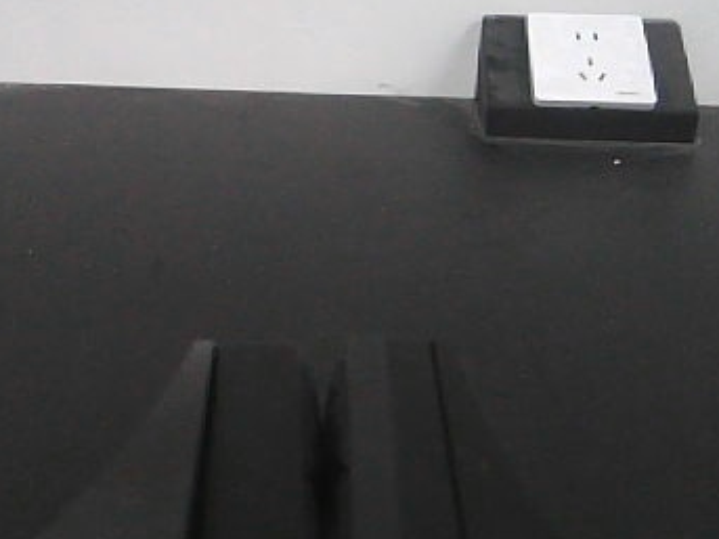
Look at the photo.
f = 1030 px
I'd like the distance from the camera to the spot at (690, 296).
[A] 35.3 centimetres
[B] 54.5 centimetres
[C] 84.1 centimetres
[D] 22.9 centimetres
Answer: [B] 54.5 centimetres
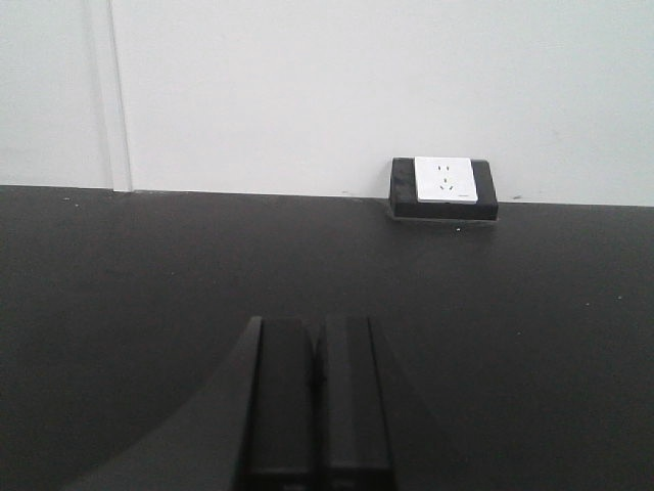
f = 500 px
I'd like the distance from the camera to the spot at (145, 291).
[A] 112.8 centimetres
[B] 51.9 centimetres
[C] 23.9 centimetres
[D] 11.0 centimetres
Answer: [B] 51.9 centimetres
